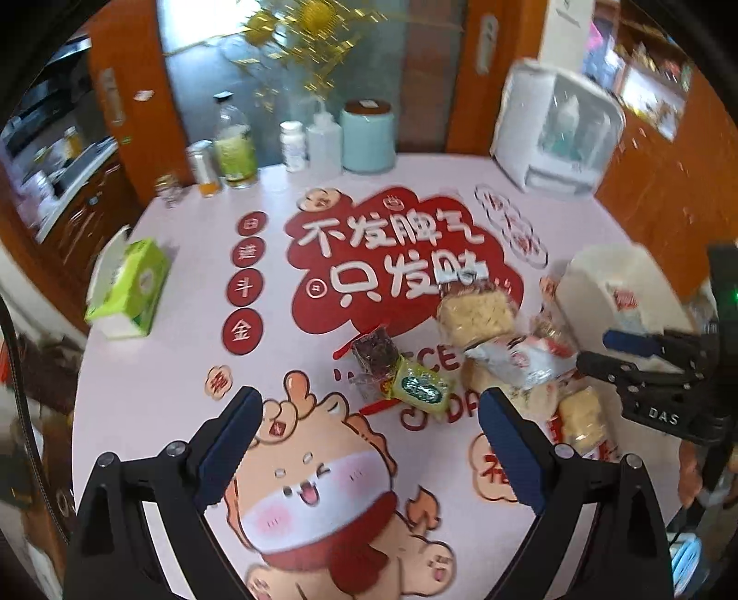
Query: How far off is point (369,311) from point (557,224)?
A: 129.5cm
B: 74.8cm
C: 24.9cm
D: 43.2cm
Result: D: 43.2cm
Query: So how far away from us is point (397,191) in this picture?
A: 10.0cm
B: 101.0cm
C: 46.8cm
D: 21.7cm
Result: C: 46.8cm
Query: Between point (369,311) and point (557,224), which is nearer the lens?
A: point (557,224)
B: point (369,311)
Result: B: point (369,311)
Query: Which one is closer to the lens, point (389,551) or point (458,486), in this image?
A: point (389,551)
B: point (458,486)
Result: A: point (389,551)
